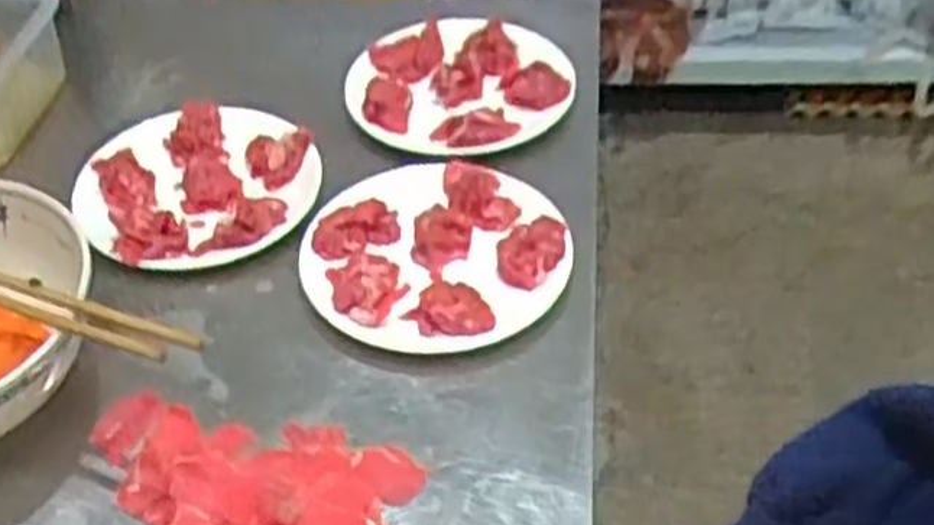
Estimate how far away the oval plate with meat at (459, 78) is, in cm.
85.5
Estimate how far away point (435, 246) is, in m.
0.699
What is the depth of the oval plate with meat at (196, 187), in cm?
77.7
